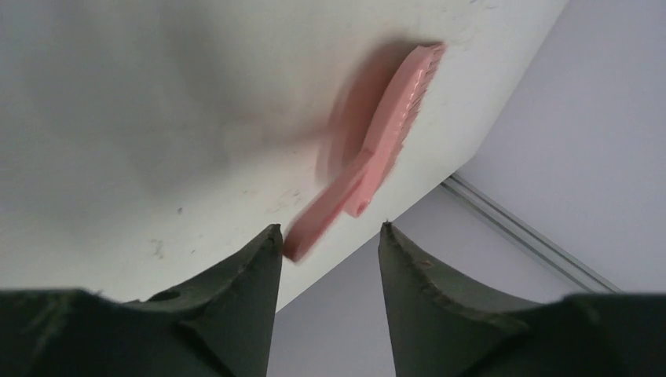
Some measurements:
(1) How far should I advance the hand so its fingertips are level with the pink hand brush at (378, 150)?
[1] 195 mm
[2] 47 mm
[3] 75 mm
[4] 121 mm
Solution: [3] 75 mm
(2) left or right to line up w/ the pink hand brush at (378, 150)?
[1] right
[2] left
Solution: [1] right
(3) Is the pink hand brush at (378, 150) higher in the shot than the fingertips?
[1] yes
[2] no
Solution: [1] yes
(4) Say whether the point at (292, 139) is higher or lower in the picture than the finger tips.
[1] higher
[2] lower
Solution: [1] higher
